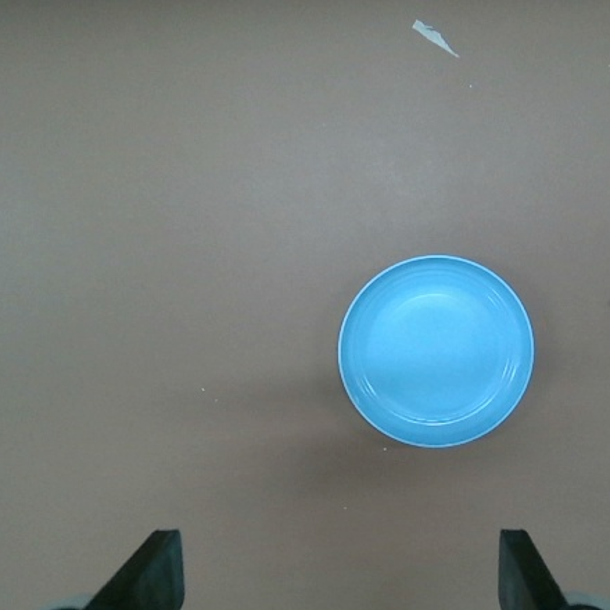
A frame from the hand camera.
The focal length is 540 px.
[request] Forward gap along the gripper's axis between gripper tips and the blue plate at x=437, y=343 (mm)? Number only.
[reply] 400
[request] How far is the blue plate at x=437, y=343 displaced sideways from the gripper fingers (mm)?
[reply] 74 right
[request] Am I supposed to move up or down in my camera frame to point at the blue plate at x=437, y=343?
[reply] up
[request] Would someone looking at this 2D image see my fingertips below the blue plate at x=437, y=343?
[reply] yes
